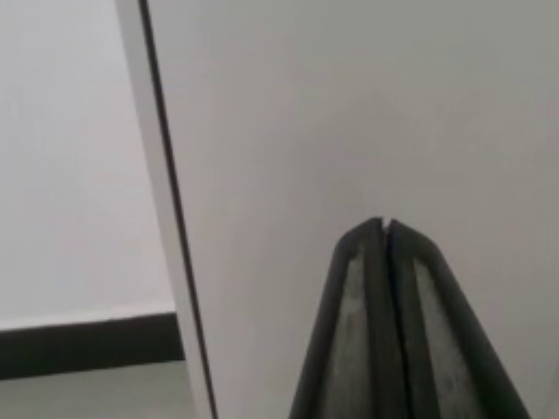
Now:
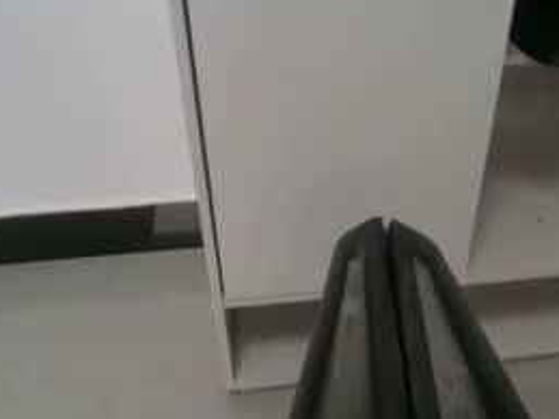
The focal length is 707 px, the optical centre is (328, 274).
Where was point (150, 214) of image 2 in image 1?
[135, 328]
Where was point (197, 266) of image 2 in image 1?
[192, 392]
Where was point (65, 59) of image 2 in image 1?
[25, 160]
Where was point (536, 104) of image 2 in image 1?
out of view
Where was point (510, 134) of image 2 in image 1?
out of view
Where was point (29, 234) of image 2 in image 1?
out of view
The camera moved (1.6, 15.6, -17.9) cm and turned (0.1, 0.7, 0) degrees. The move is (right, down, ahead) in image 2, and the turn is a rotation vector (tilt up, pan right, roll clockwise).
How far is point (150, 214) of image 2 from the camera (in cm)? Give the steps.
Same point in image 1: (135, 328)
Lens distortion: small
Corrected for the turn = (135, 328) rotated by (-0.1, -0.7, 0) degrees = (126, 329)
Shift in y = 329 - 214 = 115 px
Pixels from centre = 329 - 274 = 55 px
Depth = (focal length · move down - pixels from centre · move ahead) / shift = (707 · 15.6 - 55 · (-17.9)) / 115 = (11029.2 - (-984.5)) / 115 = 12013.7 / 115 = 104.5 cm
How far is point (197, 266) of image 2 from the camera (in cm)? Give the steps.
Same point in image 1: (192, 392)
Lens distortion: small
Corrected for the turn = (192, 392) rotated by (-0.1, -0.7, 0) degrees = (183, 394)
Shift in y = 394 - 266 = 128 px
Pixels from centre = 394 - 274 = 120 px
Depth = (focal length · move down - pixels from centre · move ahead) / shift = (707 · 15.6 - 120 · (-17.9)) / 128 = (11029.2 - (-2148)) / 128 = 13177.2 / 128 = 102.9 cm
